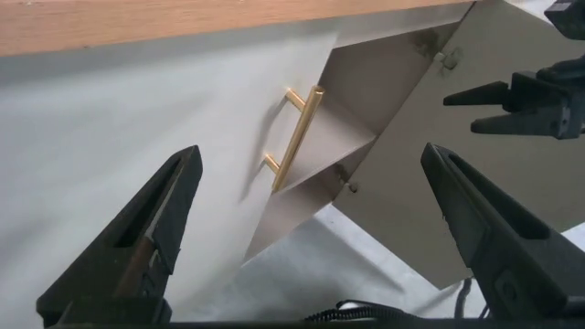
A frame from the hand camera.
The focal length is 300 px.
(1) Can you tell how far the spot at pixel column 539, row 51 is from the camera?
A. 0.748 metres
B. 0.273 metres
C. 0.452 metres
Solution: C.
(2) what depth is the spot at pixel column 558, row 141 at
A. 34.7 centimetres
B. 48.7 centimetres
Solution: B.
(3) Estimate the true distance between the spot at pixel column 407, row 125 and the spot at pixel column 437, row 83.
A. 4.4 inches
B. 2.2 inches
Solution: A.
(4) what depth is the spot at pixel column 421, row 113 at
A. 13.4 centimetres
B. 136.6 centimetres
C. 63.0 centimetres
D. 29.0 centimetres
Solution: C.
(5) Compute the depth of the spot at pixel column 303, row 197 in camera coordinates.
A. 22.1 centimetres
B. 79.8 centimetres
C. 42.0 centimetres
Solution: B.
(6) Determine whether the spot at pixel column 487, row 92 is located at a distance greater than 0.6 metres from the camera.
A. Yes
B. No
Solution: B.
